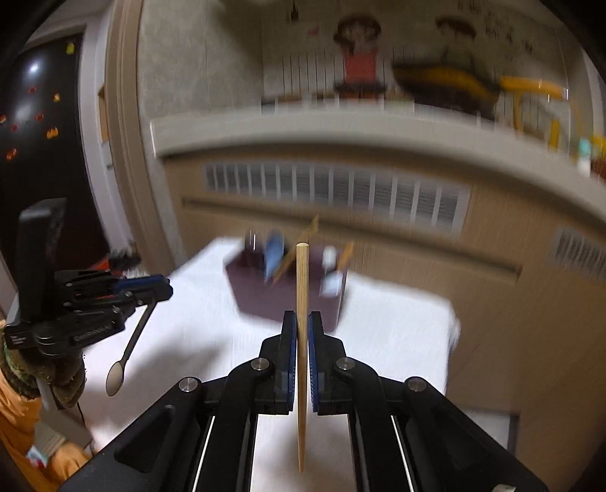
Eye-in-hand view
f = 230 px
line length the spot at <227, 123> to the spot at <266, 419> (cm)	52
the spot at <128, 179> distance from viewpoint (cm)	52
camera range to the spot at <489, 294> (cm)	34
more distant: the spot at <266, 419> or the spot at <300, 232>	spot at <300, 232>
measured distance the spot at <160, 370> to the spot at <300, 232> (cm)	39
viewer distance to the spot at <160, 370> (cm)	29
